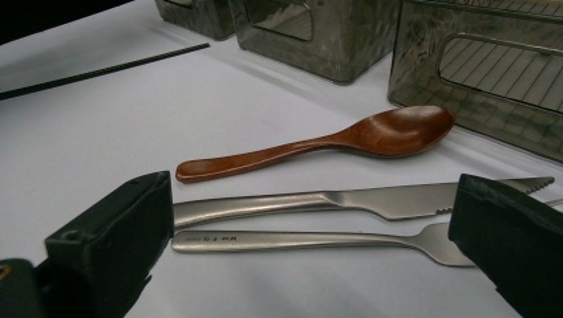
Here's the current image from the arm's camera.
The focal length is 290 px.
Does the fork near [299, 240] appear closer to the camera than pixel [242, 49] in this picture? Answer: yes
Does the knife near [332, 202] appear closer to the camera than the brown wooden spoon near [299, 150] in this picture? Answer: yes
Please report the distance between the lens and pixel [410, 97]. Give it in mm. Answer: 208 mm
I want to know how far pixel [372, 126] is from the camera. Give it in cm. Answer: 18.8 cm
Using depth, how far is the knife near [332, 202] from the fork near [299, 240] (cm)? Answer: 2.9 cm
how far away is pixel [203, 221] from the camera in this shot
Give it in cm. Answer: 16.9 cm
